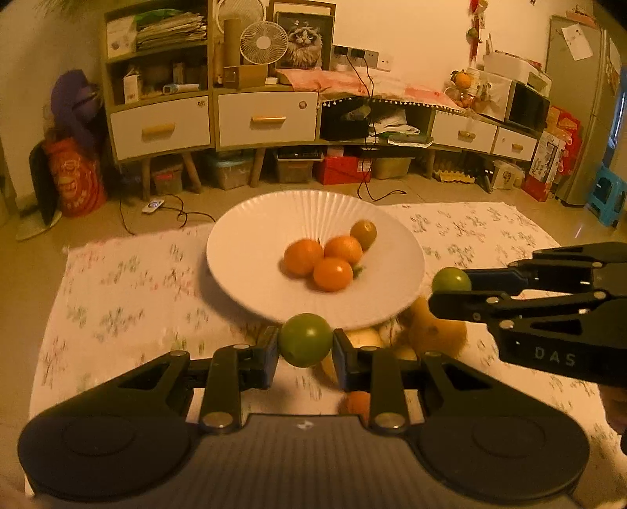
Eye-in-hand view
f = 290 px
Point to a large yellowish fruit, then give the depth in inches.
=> [438, 332], 8.3 in
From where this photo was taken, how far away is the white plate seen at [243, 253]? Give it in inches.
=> 11.2 in.
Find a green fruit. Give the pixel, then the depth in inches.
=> [305, 340], 5.5 in
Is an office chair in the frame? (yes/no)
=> No.
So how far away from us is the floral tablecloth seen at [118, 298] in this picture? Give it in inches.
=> 9.9 in.
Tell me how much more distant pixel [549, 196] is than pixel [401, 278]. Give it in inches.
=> 47.6 in.
